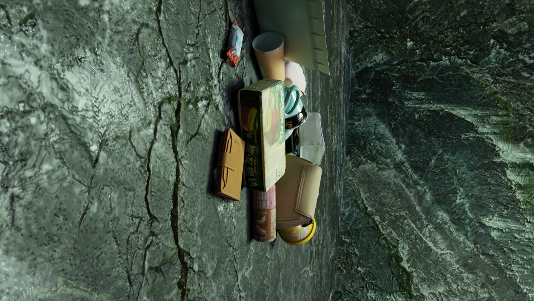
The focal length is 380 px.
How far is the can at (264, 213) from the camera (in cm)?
95.9
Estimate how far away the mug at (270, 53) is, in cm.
97.4
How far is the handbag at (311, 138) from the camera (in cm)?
132.5
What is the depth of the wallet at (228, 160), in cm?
78.4
